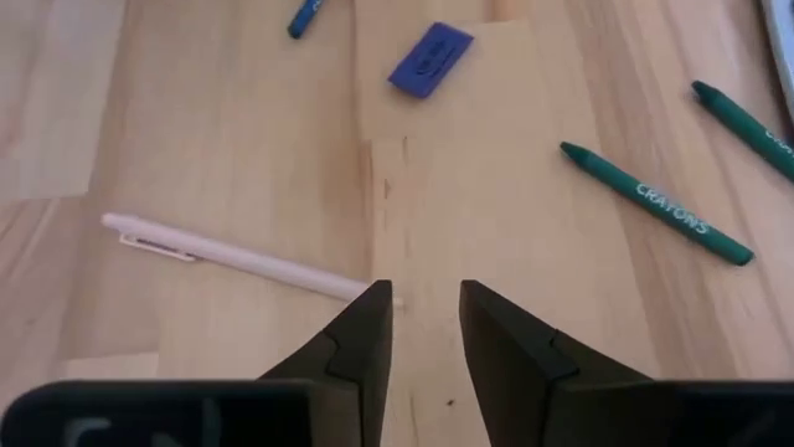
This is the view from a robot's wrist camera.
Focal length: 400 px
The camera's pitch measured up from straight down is 20°.
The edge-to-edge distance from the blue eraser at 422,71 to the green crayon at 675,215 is 6.6 centimeters.
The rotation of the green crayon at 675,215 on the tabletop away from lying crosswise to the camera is 40°.
